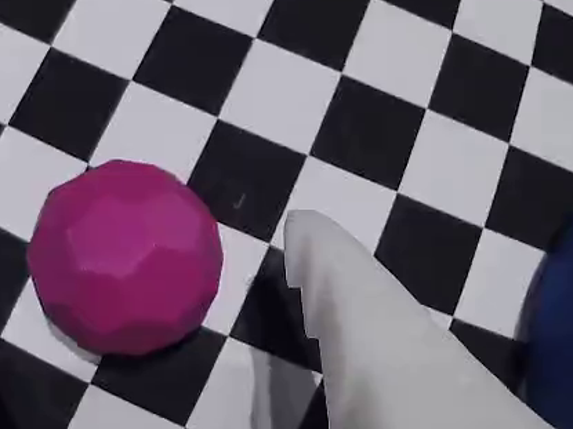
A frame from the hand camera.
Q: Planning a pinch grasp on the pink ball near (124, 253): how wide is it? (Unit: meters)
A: 0.033 meters
